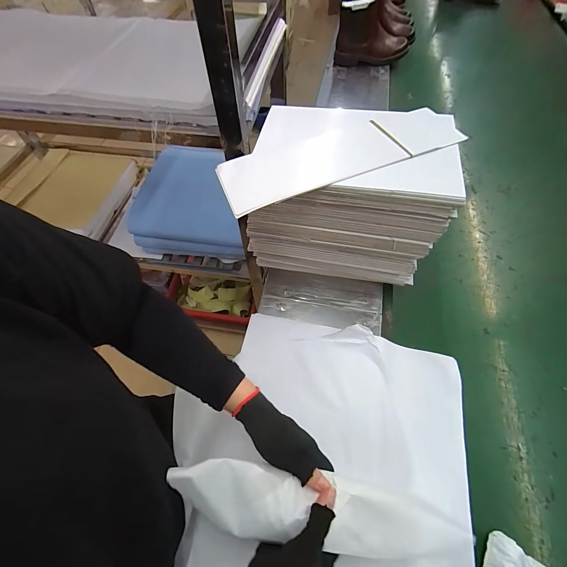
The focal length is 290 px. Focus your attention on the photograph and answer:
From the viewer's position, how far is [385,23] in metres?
1.02

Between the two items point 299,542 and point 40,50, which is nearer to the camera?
point 299,542

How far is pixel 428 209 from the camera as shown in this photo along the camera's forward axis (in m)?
0.40

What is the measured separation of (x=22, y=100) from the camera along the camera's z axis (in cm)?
55.0

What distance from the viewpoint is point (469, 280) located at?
612 millimetres

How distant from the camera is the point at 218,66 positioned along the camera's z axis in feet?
1.33

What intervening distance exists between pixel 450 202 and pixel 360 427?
36.3 cm

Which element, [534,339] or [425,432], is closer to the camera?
[425,432]

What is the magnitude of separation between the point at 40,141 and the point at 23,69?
35.5cm

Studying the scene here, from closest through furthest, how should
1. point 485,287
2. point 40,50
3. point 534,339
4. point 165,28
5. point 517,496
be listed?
point 517,496 < point 534,339 < point 485,287 < point 165,28 < point 40,50

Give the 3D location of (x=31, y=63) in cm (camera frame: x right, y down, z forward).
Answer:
(-69.2, -60.5, 80.2)

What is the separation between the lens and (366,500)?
1.113 ft

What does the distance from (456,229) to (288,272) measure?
1.368ft

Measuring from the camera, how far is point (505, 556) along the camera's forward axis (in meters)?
0.35

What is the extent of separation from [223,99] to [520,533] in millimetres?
750

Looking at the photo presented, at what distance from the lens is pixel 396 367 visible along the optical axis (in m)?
0.50

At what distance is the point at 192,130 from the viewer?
52.6 centimetres

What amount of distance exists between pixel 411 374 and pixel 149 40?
3.086 feet

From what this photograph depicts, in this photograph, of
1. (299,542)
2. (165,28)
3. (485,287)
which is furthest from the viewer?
(165,28)

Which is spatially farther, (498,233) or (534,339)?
(498,233)

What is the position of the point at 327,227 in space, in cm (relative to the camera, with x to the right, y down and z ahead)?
(7.0, -8.9, 46.6)

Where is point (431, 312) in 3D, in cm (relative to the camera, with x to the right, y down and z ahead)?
(29.5, 5.8, 58.0)

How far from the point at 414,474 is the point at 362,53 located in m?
1.29
